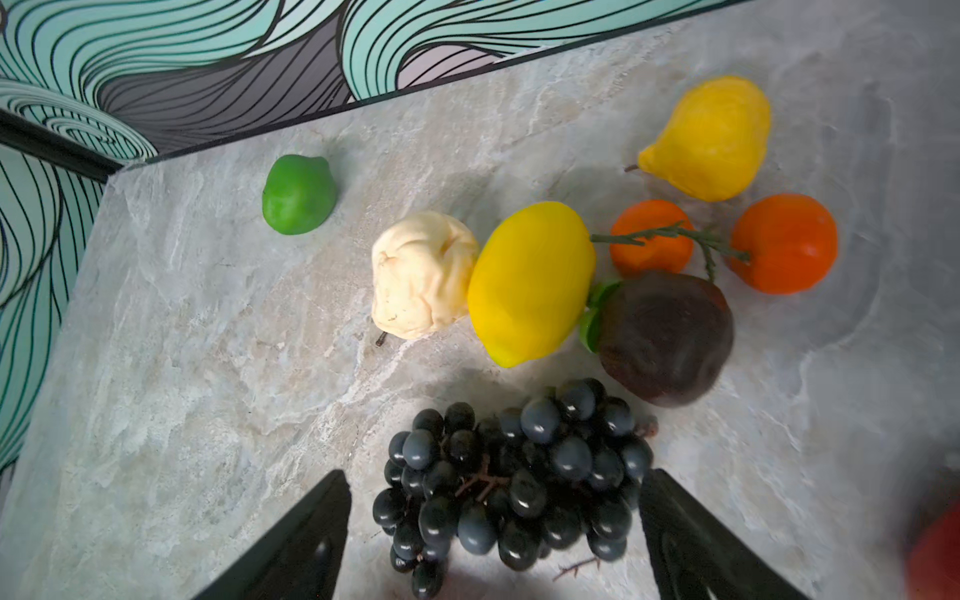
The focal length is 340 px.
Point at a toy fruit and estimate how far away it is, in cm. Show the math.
Position in the image: (528, 292)
Endpoints: (509, 366), (550, 202)
Apparent span = √((550 − 509)² + (366 − 202)²) = 169 px
Actual span ≈ 8.6 cm
Depth = focal length × actual span ÷ apparent span = 340 × 8.6 ÷ 169 = 17.3 cm
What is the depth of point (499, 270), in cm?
18.1
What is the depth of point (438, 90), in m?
0.297
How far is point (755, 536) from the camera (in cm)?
16.0
